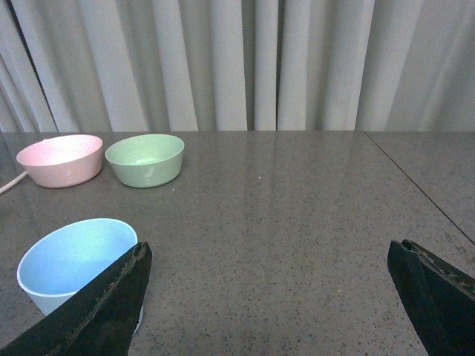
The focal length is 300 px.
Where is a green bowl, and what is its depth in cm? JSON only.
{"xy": [142, 167], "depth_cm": 40.9}
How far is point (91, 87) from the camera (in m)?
0.636
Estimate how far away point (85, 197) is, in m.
0.420
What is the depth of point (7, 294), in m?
0.277
